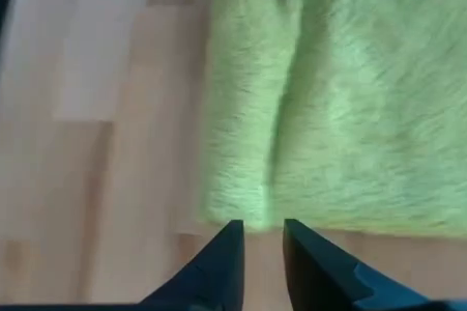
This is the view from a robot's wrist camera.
**the move, not forward, that aims the claw at the green cloth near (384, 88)? Reply in plain English.**
Move the gripper 5.9 cm to the right and 4.0 cm up.

**Along the tool's pointing axis, how far past the tip is the green cloth? Reply in plain English.**
Around 6.0 cm forward.

